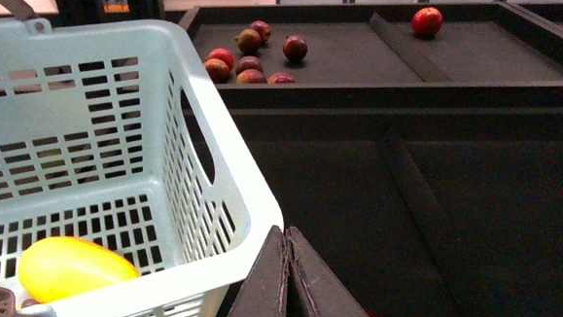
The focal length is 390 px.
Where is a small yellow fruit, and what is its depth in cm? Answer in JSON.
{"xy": [60, 267], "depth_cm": 32.7}
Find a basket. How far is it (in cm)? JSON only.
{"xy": [69, 123], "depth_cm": 39.0}
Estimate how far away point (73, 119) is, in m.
0.389
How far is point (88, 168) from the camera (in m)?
0.448
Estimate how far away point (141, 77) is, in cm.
38.9
